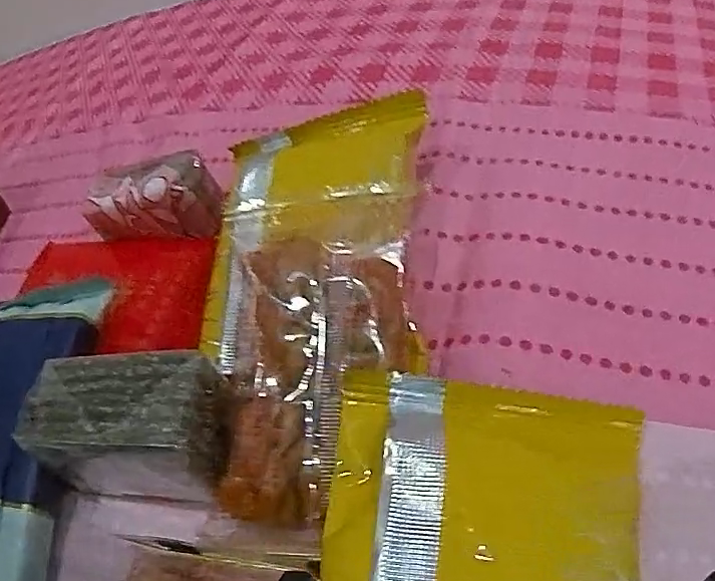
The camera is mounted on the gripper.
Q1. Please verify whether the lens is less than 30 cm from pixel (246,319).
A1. Yep

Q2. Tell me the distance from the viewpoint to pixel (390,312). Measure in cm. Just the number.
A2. 15.1

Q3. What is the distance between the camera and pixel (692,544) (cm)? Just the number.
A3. 11.4

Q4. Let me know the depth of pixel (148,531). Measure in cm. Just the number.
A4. 15.4

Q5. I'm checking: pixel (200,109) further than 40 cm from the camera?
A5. Nope

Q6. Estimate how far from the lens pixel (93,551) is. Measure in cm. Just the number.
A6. 15.5

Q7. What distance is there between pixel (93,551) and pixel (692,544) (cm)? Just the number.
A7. 15.9

